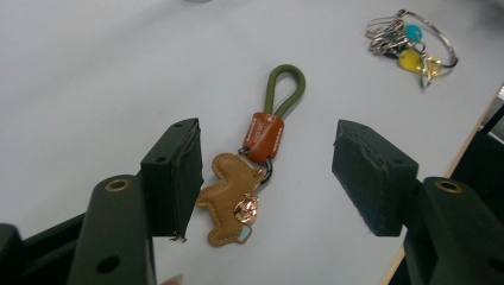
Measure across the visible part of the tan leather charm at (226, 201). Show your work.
True span ≈ 5.8 cm
Opposite edges: (217, 244), (238, 154)
Apparent span = sqrt((238 - 217)^2 + (244 - 154)^2) = 92 px
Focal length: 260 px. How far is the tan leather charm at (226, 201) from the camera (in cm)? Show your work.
Distance = focal length * true span / apparent span = 260 * 5.8 / 92 = 16.4 cm
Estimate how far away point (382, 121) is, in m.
0.231
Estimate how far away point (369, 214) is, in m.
0.085
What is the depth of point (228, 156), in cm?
17.2
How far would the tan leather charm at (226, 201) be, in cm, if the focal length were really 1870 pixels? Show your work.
Distance = focal length * true span / apparent span = 1870 * 5.8 / 92 = 117.9 cm
